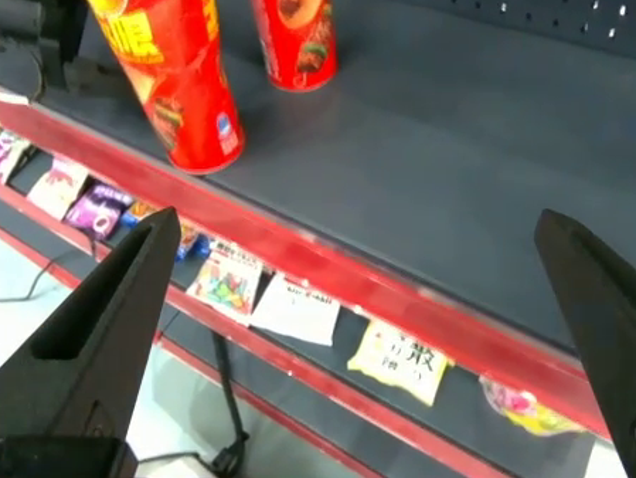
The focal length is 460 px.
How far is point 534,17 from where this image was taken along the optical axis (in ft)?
1.390

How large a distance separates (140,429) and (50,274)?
56.2 centimetres

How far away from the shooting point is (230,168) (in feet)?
1.204

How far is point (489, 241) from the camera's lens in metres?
0.313

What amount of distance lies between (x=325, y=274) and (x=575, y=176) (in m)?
0.197

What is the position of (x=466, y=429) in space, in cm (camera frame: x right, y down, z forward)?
(20.9, 26.7, 65.0)

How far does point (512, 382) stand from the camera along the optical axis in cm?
28.5

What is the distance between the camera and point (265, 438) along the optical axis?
1.118 metres

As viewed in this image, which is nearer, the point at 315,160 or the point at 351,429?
the point at 315,160

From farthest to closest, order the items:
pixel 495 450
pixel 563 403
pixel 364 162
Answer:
pixel 495 450, pixel 364 162, pixel 563 403

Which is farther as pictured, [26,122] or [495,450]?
[495,450]

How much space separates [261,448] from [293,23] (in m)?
1.015

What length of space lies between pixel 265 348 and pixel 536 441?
0.413 metres

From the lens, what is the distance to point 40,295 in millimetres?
1423

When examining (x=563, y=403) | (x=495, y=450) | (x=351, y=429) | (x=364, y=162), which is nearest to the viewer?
(x=563, y=403)

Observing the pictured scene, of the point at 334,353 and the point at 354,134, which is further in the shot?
the point at 334,353

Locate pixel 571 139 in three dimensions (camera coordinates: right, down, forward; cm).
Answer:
(19.6, -7.7, 35.7)

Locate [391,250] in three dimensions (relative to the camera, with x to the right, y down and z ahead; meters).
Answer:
(0.050, 0.008, 0.315)

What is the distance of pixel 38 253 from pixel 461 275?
1.439 meters

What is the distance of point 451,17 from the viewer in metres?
0.457

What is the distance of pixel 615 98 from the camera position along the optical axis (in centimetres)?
37.7

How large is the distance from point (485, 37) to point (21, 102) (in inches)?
17.65

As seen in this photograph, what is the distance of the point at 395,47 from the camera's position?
436 millimetres
